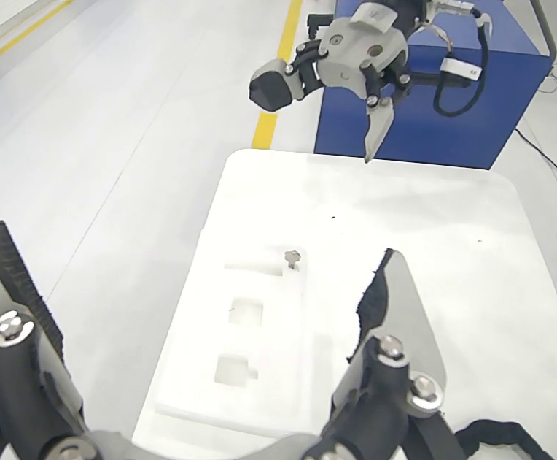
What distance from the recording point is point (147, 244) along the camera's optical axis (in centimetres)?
135.0

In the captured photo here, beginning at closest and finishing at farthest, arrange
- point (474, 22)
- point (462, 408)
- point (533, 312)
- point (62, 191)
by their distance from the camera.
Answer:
point (462, 408) → point (533, 312) → point (474, 22) → point (62, 191)

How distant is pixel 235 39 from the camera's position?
2608mm

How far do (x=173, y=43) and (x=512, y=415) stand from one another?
9.448ft

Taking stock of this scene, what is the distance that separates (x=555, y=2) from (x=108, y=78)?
12.134 ft

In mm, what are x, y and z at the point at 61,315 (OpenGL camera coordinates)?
(-768, -307, -1119)

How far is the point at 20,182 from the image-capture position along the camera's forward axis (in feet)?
5.055

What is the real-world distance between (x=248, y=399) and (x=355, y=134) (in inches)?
25.75

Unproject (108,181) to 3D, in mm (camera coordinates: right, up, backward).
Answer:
(-811, 238, -1573)

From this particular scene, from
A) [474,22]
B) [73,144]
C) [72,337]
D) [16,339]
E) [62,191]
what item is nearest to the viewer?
[16,339]

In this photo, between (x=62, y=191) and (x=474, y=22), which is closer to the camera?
(x=474, y=22)

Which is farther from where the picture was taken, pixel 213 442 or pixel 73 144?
pixel 73 144

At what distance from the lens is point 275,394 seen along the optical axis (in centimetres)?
45.7

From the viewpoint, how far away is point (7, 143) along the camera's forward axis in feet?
5.722

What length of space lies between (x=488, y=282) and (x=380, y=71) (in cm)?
45.6

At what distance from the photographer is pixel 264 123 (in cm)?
194.3

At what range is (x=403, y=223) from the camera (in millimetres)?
715

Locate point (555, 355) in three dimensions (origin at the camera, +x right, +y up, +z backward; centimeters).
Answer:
(39.5, -18.0, -55.8)

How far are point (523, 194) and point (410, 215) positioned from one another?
1.270 metres

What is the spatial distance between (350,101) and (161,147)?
47.97 inches

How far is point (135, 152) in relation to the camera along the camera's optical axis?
171.9 cm

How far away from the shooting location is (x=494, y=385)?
52.2 cm

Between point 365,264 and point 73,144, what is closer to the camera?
point 365,264
